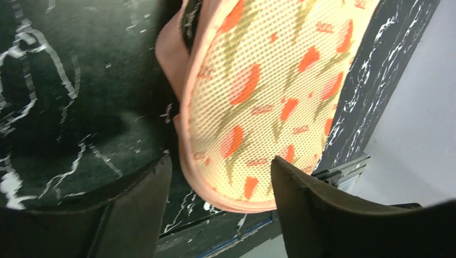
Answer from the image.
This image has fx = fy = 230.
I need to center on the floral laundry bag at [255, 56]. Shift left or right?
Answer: right
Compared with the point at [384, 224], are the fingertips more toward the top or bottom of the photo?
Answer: top
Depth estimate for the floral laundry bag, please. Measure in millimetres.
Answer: 148 millimeters
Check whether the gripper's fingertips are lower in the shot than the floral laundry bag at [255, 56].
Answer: yes
